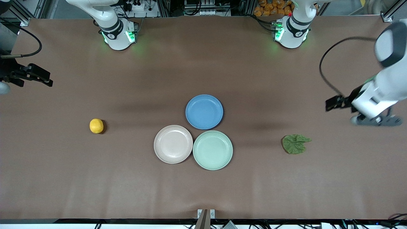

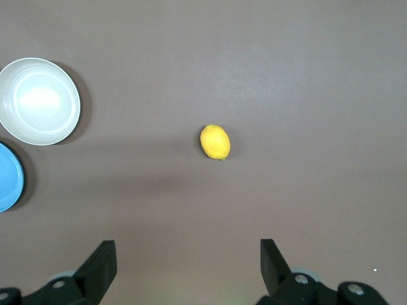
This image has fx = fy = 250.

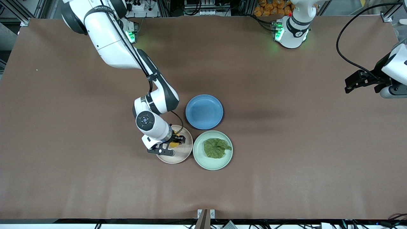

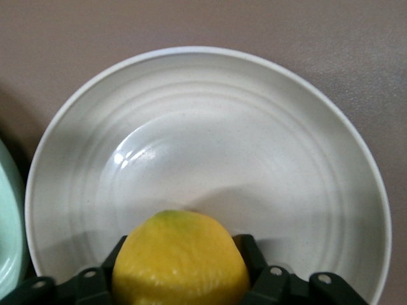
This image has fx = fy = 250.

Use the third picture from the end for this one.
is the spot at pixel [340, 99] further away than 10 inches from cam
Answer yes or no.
Yes.
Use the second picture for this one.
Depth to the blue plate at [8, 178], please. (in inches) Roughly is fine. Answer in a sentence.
Seen from the camera, the blue plate at [8, 178] lies at a depth of 24 inches.
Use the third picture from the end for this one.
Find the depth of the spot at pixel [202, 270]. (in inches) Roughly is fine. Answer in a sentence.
The z-distance from the camera to the spot at pixel [202, 270] is 26 inches.
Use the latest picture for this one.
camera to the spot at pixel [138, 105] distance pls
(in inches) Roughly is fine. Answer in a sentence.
The range from the camera to the spot at pixel [138, 105] is 5 inches.
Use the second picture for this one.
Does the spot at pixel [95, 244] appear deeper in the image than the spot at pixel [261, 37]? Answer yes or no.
Yes.
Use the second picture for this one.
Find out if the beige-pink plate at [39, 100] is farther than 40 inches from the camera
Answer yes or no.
No.
